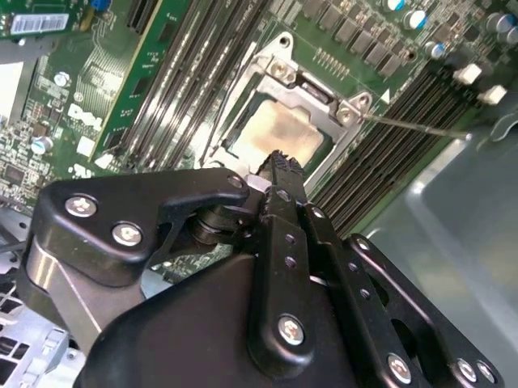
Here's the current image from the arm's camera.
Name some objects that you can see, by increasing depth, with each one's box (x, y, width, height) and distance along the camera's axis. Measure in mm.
green RAM module: [93, 0, 98, 158], 138 mm
green circuit motherboard: [0, 0, 518, 205], 166 mm

